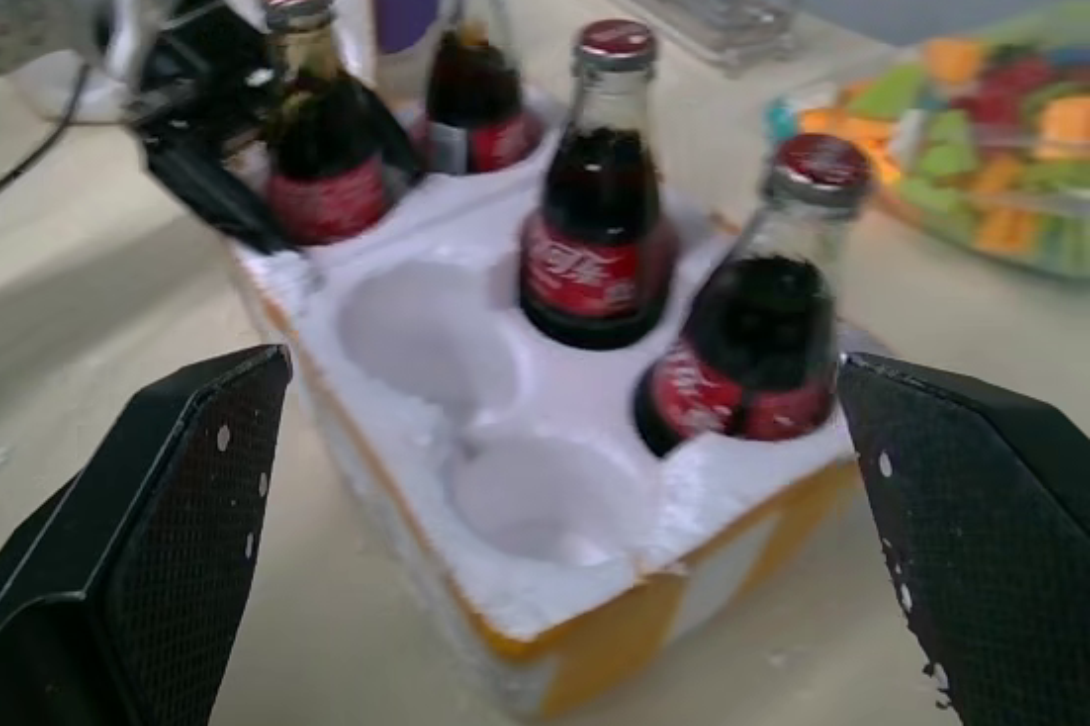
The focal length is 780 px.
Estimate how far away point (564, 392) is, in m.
0.29
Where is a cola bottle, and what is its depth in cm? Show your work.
Location: (748, 368)
Opposite edges: (715, 431), (870, 168)
Size in the image = √((870 − 715)² + (431 − 168)²) = 305 px
Actual size ≈ 8.9 cm
Depth = focal length × actual size ÷ size in the image = 780 × 8.9 ÷ 305 = 22.8 cm
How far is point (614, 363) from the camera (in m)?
0.30
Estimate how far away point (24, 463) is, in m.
0.36
